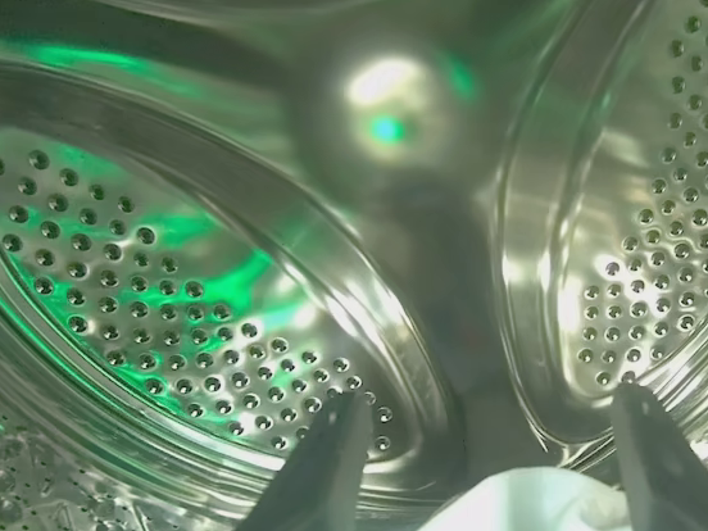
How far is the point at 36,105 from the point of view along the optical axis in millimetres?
353

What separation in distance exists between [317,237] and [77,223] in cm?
12.5

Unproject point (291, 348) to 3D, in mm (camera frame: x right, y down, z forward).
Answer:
(-31, 45, 346)

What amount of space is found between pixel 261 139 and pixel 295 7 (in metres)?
0.06

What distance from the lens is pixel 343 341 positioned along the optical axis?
34.2cm

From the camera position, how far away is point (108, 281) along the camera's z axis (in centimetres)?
37.2

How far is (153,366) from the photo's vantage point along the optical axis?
0.36m

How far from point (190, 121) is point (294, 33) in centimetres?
6.7

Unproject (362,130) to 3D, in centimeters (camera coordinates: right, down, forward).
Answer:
(0.6, -6.6, 32.5)

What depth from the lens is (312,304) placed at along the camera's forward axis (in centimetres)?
34.9

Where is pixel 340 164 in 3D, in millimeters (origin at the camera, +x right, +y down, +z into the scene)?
(-4, -50, 330)

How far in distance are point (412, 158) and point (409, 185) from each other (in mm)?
13

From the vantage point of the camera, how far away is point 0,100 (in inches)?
13.90

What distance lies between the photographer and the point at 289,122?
0.33 m

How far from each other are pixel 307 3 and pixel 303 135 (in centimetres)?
6.0

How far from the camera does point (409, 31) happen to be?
12.27 inches

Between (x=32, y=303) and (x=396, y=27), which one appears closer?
(x=396, y=27)

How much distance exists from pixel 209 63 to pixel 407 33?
3.75 inches

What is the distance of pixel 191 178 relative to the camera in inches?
13.81
